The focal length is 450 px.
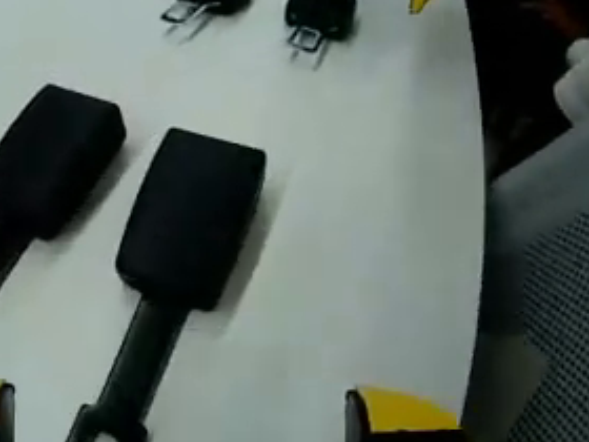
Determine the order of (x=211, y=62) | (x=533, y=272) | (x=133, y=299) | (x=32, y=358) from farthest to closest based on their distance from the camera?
(x=211, y=62), (x=533, y=272), (x=133, y=299), (x=32, y=358)

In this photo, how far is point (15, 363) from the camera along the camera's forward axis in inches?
5.81

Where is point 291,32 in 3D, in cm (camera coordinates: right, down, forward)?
(0.3, -13.2, 29.7)

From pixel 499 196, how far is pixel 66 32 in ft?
0.98

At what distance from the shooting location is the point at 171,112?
23.4 cm

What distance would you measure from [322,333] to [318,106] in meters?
0.14

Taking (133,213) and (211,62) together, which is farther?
(211,62)

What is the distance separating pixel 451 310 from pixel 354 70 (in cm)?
16.7

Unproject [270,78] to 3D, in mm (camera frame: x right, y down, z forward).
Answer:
(-13, -87, 266)

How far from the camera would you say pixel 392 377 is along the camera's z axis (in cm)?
18.7

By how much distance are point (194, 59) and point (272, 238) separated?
13.1 cm

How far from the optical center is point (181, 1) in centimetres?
29.3

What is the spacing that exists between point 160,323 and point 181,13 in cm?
22.3

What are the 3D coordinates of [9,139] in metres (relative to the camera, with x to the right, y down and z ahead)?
(-0.131, -0.037, 0.174)

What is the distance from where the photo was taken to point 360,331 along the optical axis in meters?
0.19

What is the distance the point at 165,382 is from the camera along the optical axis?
0.16 metres

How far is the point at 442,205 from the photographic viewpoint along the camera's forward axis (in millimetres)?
244

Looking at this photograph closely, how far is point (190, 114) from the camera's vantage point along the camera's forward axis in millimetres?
237

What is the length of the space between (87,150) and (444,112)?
0.747ft

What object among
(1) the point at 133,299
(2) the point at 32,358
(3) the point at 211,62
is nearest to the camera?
(2) the point at 32,358

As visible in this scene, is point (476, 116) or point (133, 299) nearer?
point (133, 299)

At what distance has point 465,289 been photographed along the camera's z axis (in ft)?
0.72

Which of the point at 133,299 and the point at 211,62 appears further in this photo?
the point at 211,62
